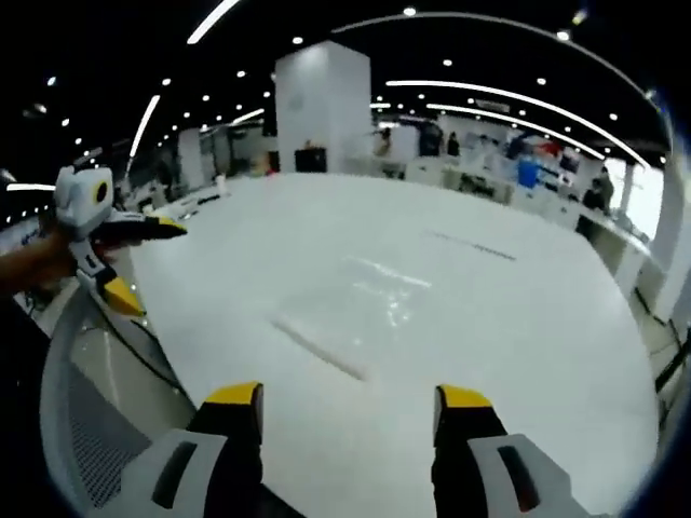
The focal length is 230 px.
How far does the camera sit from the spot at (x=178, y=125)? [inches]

Estimated at 132 inches.

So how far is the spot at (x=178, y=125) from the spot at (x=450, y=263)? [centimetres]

~614 centimetres

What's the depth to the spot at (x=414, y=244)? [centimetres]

About 50 centimetres.

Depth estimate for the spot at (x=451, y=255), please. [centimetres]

45 centimetres or so.

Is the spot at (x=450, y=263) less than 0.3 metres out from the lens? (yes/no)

No

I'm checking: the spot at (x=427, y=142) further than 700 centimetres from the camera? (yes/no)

No

